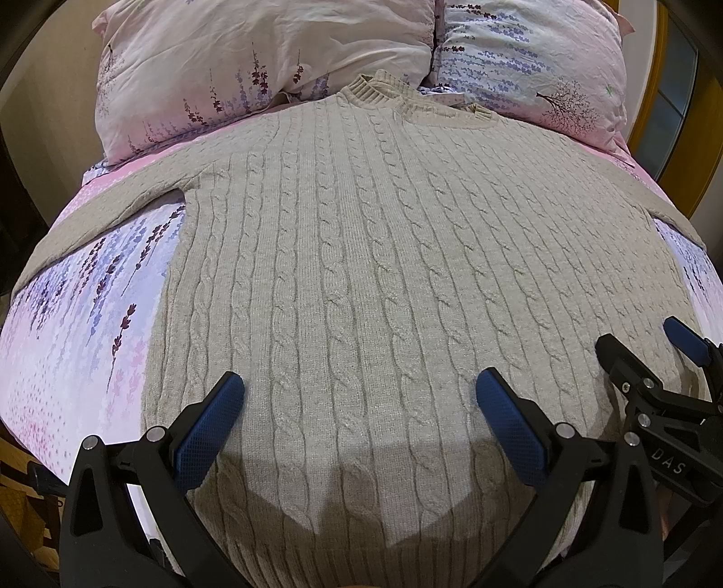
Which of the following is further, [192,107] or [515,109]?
[515,109]

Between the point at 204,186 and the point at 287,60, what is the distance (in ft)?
0.65

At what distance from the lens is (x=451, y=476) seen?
8.7cm

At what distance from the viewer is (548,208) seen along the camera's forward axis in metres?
0.18

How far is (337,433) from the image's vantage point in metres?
0.10

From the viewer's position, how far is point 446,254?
0.15 meters

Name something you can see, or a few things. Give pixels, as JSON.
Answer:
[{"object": "bed sheet", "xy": [82, 317]}, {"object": "beige cable-knit sweater", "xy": [371, 272]}]

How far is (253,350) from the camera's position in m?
0.12

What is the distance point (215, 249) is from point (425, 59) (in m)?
0.37

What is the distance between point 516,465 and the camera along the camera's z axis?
0.07 meters

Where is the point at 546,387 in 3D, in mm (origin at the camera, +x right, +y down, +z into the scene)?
(86, 43, 104)

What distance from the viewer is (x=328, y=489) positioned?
85mm

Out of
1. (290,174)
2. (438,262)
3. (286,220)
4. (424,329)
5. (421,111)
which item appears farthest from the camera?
(421,111)

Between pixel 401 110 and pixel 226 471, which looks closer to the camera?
pixel 226 471

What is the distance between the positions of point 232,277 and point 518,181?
231 millimetres

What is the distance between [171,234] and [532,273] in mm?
249

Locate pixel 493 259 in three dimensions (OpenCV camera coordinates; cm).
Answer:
(7.6, -2.0, 14.6)

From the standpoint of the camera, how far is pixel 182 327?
12.1 cm
